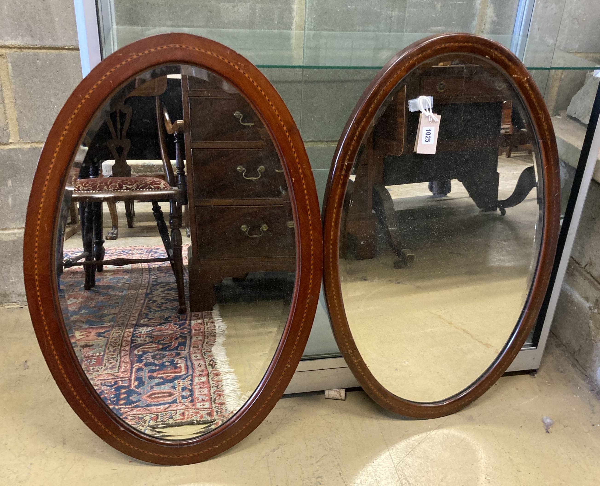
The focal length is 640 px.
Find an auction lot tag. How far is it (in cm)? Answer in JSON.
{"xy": [427, 134], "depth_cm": 132.5}
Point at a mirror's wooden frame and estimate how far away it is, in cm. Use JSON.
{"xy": [47, 234], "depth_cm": 118.0}
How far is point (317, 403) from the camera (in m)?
1.510
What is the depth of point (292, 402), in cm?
150.9
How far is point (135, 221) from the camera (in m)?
1.255
